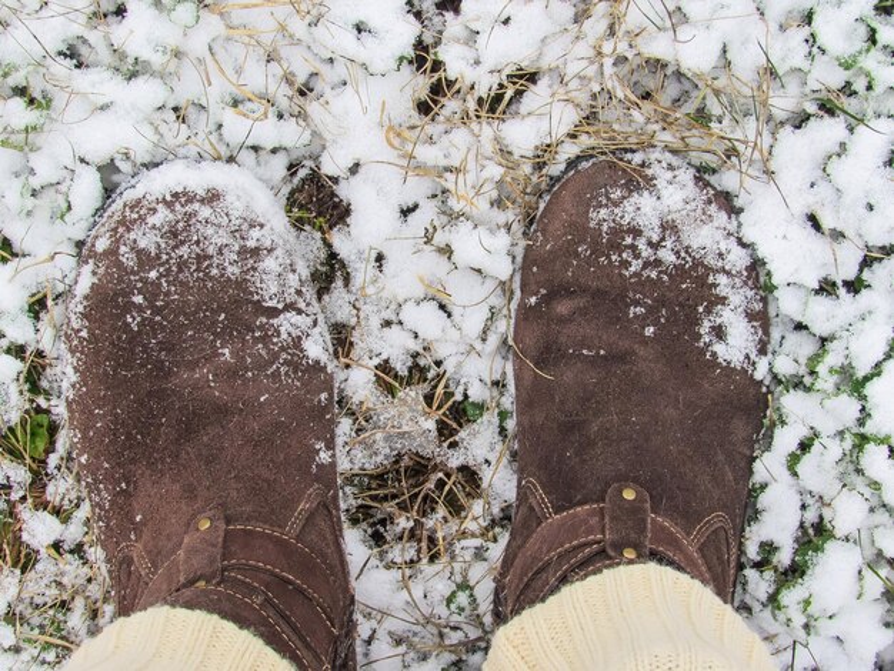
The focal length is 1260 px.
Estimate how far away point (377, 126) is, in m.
0.531
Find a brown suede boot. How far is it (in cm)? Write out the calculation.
Location: (633, 383)
Edges: (616, 563), (654, 156)
Size in the image = sqrt((654 - 616)**2 + (563 - 156)**2) = 409 px
Actual size ~ 17.0 cm
Depth = focal length * actual size / size in the image = 1260 * 17.0 / 409 = 52.4 cm
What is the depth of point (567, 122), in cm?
52.8
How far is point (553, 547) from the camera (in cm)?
49.7
